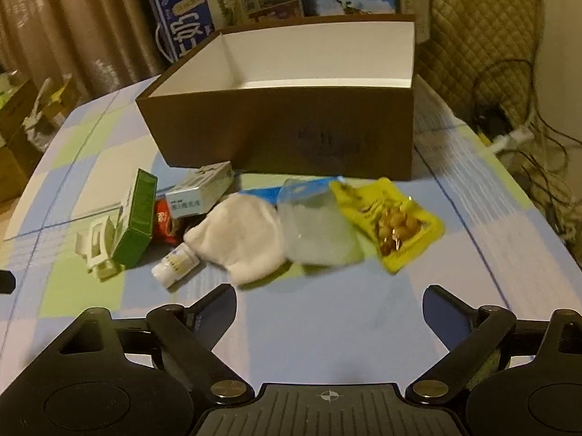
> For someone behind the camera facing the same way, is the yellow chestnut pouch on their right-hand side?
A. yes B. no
A
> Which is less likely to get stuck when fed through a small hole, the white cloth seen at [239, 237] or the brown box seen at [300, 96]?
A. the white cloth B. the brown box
A
